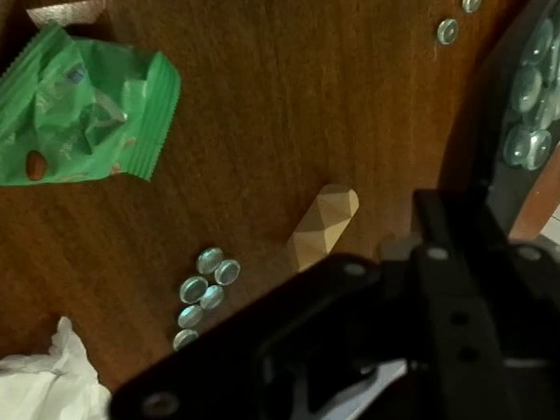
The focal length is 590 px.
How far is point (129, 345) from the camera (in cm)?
39.2
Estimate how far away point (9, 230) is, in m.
0.295
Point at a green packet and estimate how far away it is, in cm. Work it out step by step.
Location: (67, 124)
Edge pixels: (47, 181), (87, 39)
Span in pixels = √((87 - 47)² + (181 - 39)²) = 148 px
True span ≈ 6.7 cm
Depth = focal length × true span / span in pixels = 590 × 6.7 / 148 = 26.7 cm
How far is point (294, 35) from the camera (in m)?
0.361
